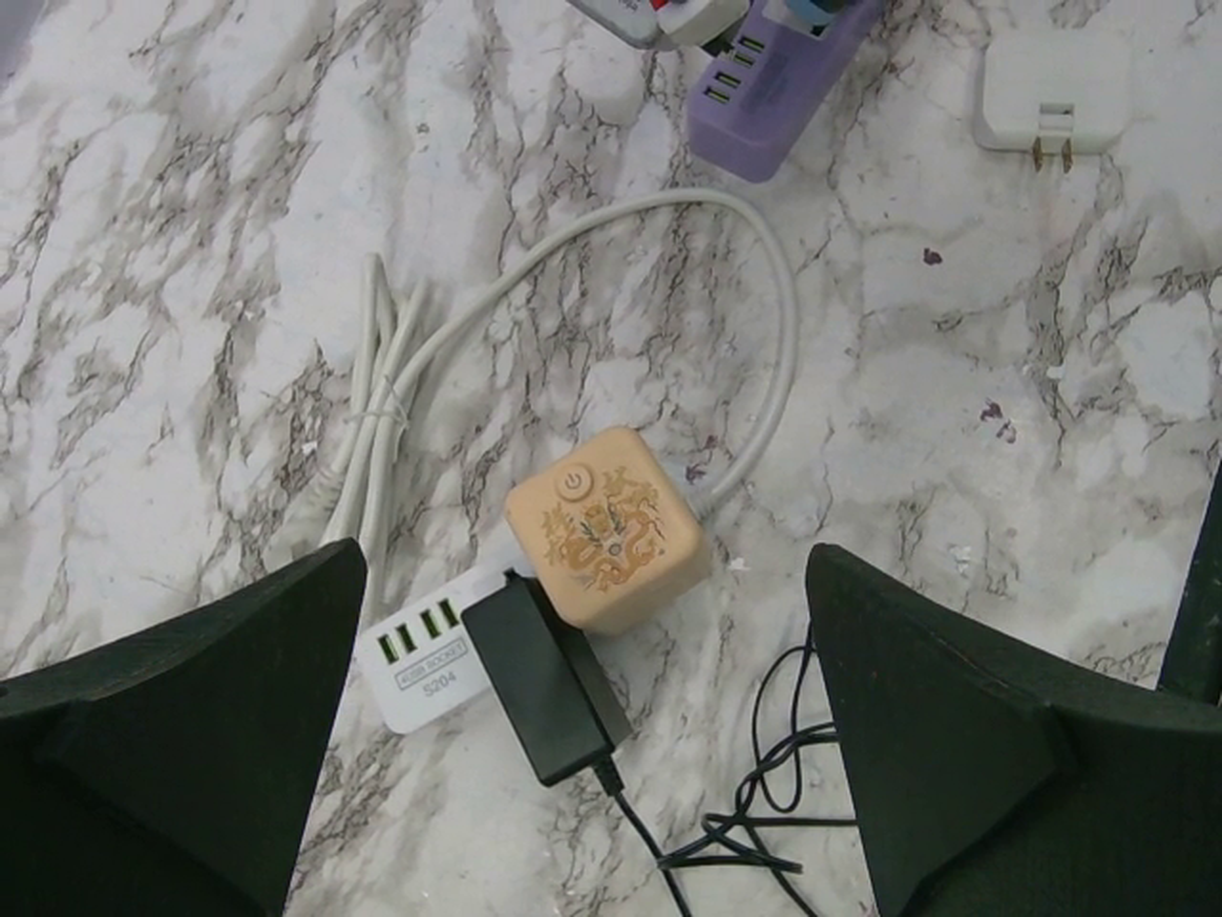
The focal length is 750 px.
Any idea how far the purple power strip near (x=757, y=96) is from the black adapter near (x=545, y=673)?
27.7cm
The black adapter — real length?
7.0cm
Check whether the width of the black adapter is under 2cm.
No
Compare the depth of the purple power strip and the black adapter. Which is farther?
The purple power strip
